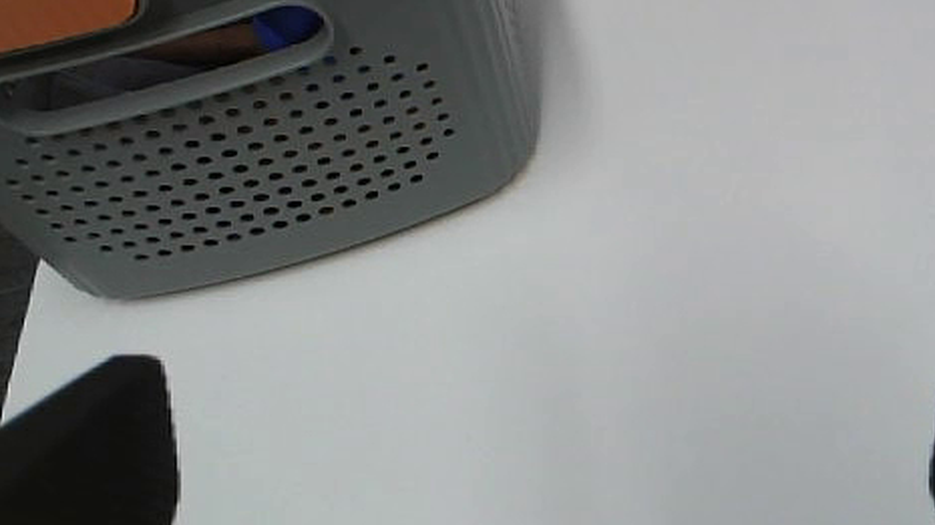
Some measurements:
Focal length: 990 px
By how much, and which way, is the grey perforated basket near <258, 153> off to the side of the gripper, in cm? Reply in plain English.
11.2 centimetres left to line up with the grey perforated basket near <258, 153>.
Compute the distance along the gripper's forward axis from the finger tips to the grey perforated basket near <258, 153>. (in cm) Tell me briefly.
Looks like 26.4 centimetres.
